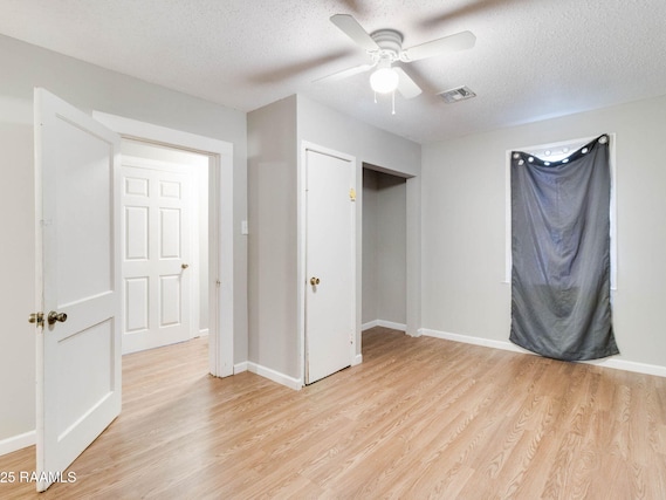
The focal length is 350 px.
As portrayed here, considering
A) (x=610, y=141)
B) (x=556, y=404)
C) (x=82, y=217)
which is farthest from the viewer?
(x=610, y=141)

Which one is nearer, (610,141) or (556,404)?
(556,404)

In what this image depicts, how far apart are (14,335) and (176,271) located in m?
2.26

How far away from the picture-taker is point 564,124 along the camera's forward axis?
3.54 meters

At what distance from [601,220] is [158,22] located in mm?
3913

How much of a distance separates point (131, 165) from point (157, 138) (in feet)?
5.04

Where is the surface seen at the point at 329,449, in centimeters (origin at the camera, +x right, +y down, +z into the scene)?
(-2, 120, 214)

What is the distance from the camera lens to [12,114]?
2206 millimetres

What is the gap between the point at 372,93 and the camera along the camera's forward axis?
9.77 ft

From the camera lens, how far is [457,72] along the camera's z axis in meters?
2.60

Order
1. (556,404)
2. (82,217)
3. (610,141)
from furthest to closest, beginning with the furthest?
1. (610,141)
2. (556,404)
3. (82,217)

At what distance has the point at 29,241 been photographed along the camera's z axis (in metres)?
2.26

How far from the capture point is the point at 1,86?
218 centimetres

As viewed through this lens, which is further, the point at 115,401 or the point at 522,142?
the point at 522,142

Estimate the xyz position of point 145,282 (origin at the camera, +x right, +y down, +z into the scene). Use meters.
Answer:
(-2.18, 0.38, 4.22)

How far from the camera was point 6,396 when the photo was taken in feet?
7.18

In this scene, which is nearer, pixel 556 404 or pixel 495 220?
pixel 556 404

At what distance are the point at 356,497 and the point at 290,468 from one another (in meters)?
0.41

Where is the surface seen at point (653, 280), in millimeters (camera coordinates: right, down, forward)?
(2914, 276, 3100)

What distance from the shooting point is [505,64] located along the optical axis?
8.16 feet

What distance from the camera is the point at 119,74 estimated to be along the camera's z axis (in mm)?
2661

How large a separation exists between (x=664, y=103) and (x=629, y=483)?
3140 millimetres

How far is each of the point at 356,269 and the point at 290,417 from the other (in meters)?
1.57
